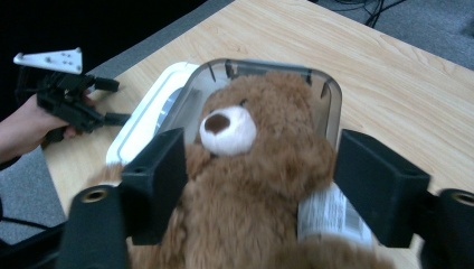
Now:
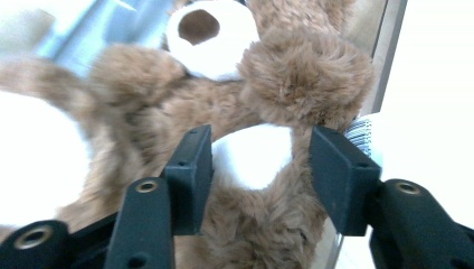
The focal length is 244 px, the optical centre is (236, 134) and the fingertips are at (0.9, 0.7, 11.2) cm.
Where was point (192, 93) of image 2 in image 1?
[214, 167]
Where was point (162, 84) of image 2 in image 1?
[197, 165]
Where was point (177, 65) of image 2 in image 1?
[205, 152]
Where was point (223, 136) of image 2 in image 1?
[234, 193]
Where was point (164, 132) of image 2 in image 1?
[197, 195]
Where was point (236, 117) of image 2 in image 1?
[244, 180]
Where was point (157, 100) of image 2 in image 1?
[193, 176]
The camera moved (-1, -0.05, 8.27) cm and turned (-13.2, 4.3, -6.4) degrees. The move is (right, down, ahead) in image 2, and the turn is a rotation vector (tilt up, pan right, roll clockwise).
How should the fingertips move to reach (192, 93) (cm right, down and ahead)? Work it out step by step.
In image 1: (214, 167)
Lens distortion: small
Without the rotation = (214, 167) rotated by (13.2, -4.3, 6.4) degrees = (195, 107)
Shift in y = 107 - 93 = 14 px
Pixels from centre = 107 - 134 = -27 px
Depth = (focal length * move down - pixels from centre * move ahead) / shift = (244 * (-0.05) - (-27) * 8.27) / 14 = (-12.2 - (-223.29)) / 14 = 211.09 / 14 = 15.1 cm
Right of the camera = (x - centre x) * depth / focal length = (192 - 236) * 15.1 / 244 = -2.7 cm
Down from the camera = (y - centre y) * depth / focal length = (93 - 134) * 15.1 / 244 = -2.5 cm
Offset = (right, down, depth) - fingertips = (-2.7, -2.5, 15.1) - (0.9, 0.7, 11.2) = (-3.6, -3.2, 3.9) cm
Would closing now pinch that exact spot? no
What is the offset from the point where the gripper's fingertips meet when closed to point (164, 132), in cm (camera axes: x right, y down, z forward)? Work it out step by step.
In image 1: (197, 195)
Lens distortion: small, but the parallax is too slight for a reliable depth
Depth by eye ≈ 13.5 cm
Right of the camera = (x - centre x) * depth / focal length = (164 - 236) * 13.5 / 244 = -4.0 cm
Down from the camera = (y - centre y) * depth / focal length = (132 - 134) * 13.5 / 244 = -0.1 cm
Offset = (right, down, depth) - fingertips = (-4.0, -0.1, 13.5) - (0.9, 0.7, 11.2) = (-4.9, -0.8, 2.3) cm
Would closing now pinch that exact spot? no
